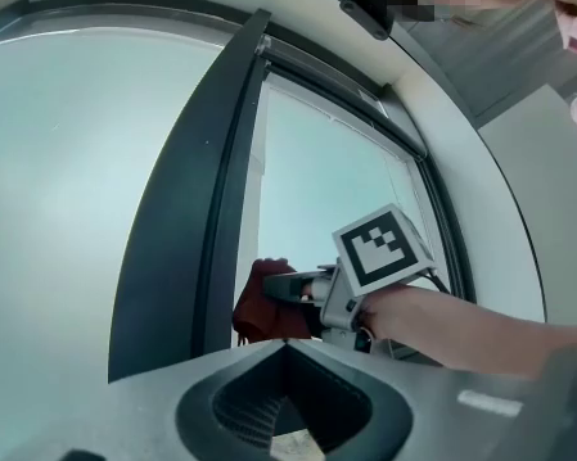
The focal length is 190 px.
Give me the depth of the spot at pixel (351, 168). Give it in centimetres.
59.2 cm
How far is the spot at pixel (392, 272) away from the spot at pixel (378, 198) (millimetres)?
529 mm
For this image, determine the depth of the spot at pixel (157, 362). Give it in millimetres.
125 mm
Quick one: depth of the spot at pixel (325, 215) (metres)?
0.455 m
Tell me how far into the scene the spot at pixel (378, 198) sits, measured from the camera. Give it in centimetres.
60.7 cm
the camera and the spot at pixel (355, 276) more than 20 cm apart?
No
